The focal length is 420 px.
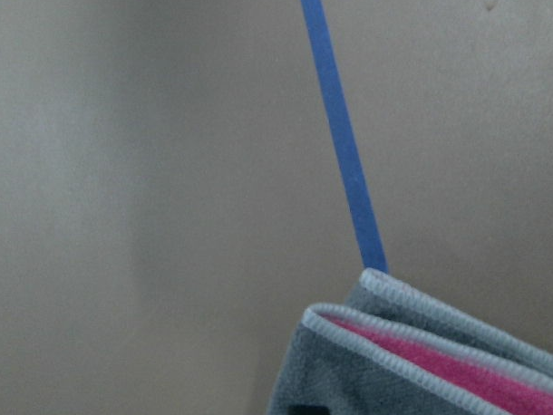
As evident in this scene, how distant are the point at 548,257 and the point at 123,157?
218 millimetres

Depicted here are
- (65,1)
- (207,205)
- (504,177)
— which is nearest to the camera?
(504,177)

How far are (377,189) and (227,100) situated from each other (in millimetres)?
94

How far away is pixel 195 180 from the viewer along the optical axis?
0.741 ft

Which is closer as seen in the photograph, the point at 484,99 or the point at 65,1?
the point at 484,99

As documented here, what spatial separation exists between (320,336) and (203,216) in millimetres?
91

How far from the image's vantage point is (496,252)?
172 mm

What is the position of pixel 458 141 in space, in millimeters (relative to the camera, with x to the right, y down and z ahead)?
(79, -29, 182)

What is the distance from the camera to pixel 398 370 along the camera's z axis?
6.31 inches

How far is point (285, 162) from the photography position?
0.686 ft

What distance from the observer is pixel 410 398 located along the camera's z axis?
0.525 ft

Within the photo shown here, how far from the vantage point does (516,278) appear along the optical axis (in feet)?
0.551

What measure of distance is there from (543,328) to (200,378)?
154 mm

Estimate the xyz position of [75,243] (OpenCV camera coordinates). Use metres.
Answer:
(-0.121, 0.021, 0.250)

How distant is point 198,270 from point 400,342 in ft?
0.350

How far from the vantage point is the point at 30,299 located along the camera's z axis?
0.257 m

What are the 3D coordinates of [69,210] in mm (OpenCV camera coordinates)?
(-127, 2, 255)

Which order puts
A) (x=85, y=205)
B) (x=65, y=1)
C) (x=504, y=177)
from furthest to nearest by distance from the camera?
(x=65, y=1) > (x=85, y=205) > (x=504, y=177)

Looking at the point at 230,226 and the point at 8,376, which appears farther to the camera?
the point at 8,376

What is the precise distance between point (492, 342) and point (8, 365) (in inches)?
10.60

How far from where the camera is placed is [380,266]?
18.7 cm

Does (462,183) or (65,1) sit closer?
(462,183)

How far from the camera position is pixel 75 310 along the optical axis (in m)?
0.243
